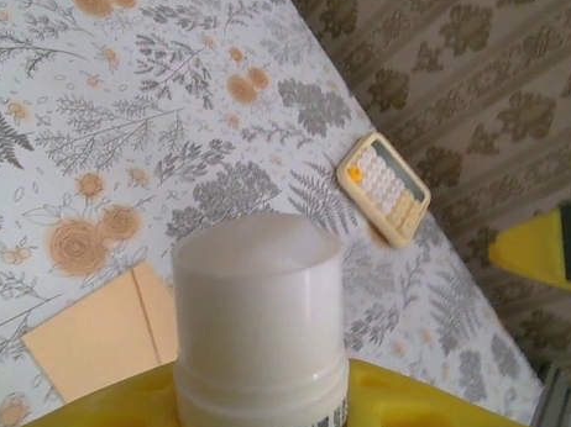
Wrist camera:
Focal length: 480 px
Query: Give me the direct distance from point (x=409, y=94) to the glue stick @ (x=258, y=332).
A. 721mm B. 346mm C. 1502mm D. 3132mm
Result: A
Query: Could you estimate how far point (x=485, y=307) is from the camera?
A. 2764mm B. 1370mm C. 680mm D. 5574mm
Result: C
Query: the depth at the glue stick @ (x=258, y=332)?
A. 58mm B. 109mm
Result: A
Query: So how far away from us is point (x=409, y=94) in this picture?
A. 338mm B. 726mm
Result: B
